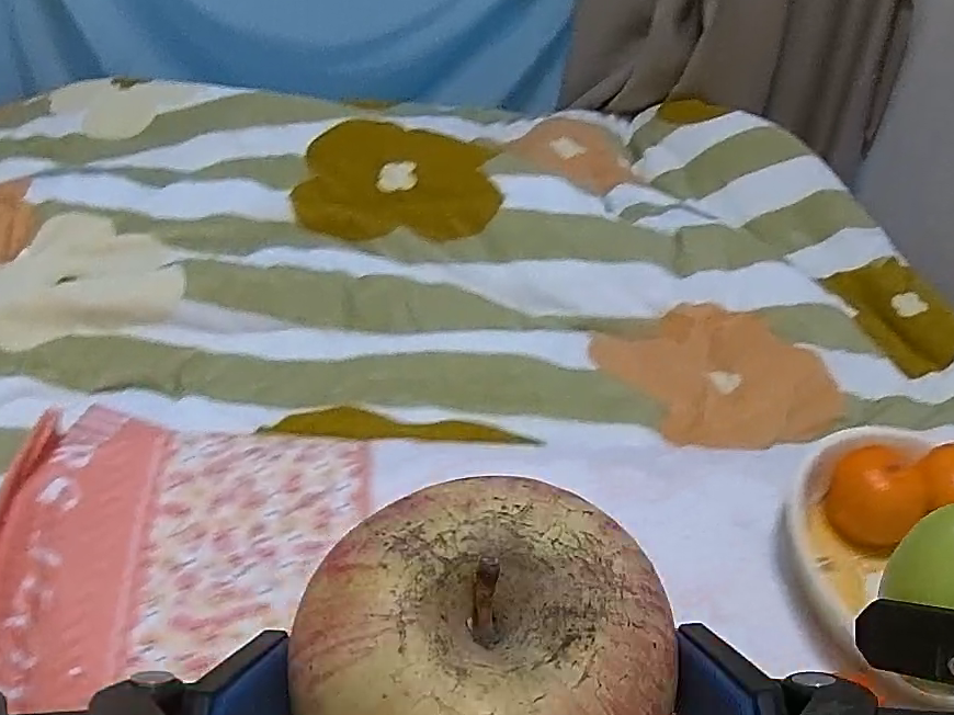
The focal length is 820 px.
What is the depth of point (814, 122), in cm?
143.9
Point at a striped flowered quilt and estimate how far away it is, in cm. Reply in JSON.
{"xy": [672, 292], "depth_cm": 91.8}
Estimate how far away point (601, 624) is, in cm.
13.1
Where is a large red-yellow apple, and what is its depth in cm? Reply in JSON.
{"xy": [484, 644], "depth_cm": 12.8}
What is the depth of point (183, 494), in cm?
39.5
